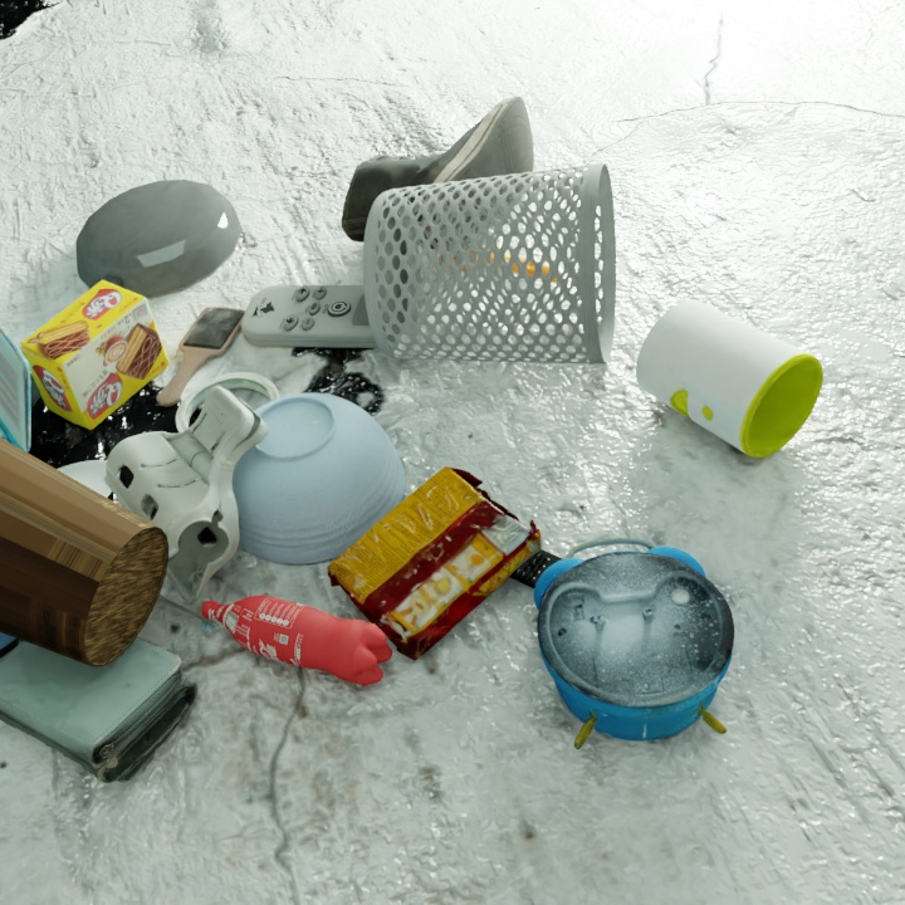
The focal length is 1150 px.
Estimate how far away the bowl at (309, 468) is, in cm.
89.2
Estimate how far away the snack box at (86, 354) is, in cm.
103.5
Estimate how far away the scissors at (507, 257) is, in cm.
106.8
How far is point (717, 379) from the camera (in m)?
0.81
